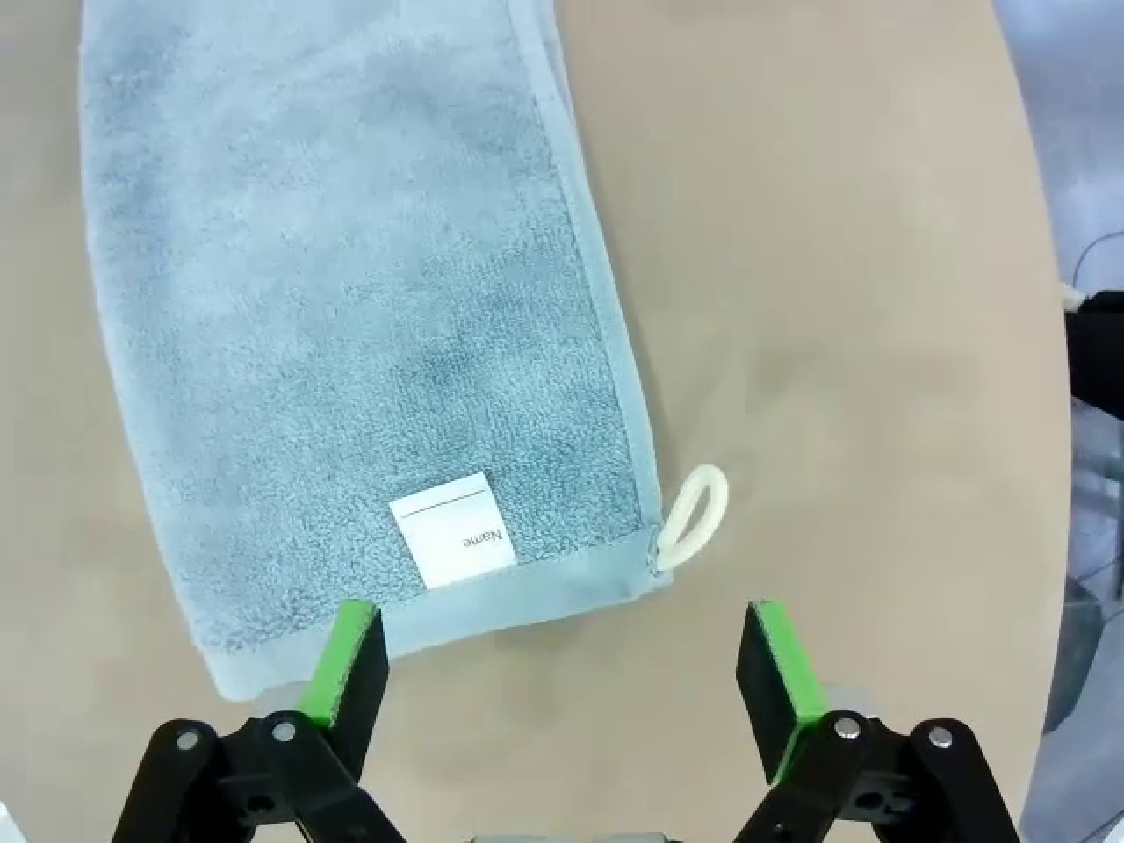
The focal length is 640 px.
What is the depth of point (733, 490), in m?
0.206
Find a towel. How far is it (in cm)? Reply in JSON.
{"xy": [369, 350], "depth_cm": 19.1}
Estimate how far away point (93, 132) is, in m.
0.171
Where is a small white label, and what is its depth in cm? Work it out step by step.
Position in the image: (453, 531)
Edges: (407, 547), (500, 516)
Apparent size = sqrt((500 - 407)**2 + (547 - 516)**2) = 98 px
Actual size ~ 3.3 cm
Distance = focal length * actual size / apparent size = 640 * 3.3 / 98 = 21.6 cm
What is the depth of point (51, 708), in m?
0.209
